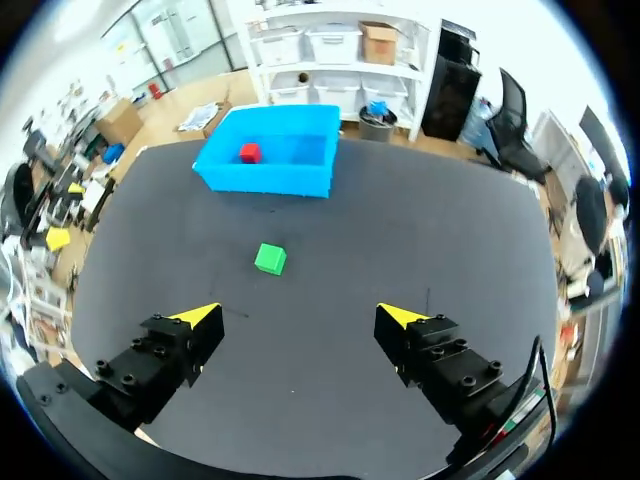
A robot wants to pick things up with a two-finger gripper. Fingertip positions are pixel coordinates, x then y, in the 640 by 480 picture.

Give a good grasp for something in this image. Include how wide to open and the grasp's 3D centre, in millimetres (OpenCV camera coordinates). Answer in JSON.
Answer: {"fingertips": [[247, 275], [299, 246]], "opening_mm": 80, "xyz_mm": [-47, 36, 279]}

